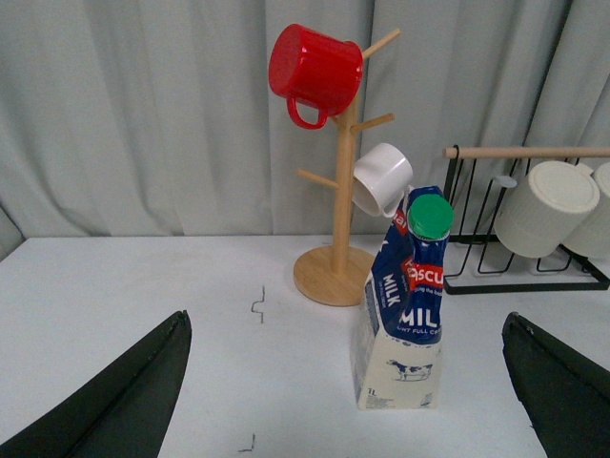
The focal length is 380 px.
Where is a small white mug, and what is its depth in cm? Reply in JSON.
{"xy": [382, 172], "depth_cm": 44.5}
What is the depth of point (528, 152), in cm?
47.0
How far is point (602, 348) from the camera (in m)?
0.42
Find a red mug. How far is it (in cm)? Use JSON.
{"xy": [315, 67], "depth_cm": 33.4}
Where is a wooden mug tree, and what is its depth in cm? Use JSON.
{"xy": [331, 272], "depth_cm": 51.5}
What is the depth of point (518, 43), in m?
0.45
